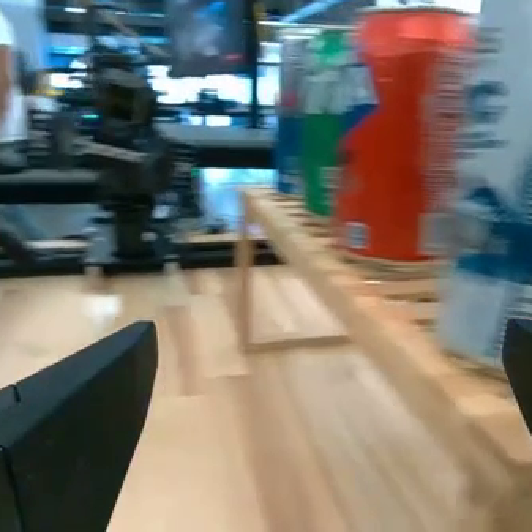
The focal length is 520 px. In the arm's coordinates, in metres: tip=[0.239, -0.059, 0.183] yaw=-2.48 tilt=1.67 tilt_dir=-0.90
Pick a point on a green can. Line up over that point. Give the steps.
Green can: at (321, 171)
Spot straight below the gripper: below the image
Offset right in the image ≈ 0.009 m
Offset up in the image ≈ 0.233 m
Image right, in the arm's axes = (cos(yaw), sin(yaw)) = (cos(-2.48), sin(-2.48)) = (-0.789, -0.614)
Image up, in the arm's axes = (-sin(yaw), cos(yaw)) = (0.614, -0.789)
Move = offset right * image right + offset up * image up = 0.009 * (-0.789, -0.614) + 0.233 * (0.614, -0.789) = (0.136, -0.189) m
Goal = tip + move = (0.239, -0.059) + (0.136, -0.189) = (0.375, -0.248) m
Distance to move = sqrt(0.136^2 + (-0.189)^2) = 0.233 m
Lined up before the move (within 0.02 m)? 0.233 >= 0.02, so no
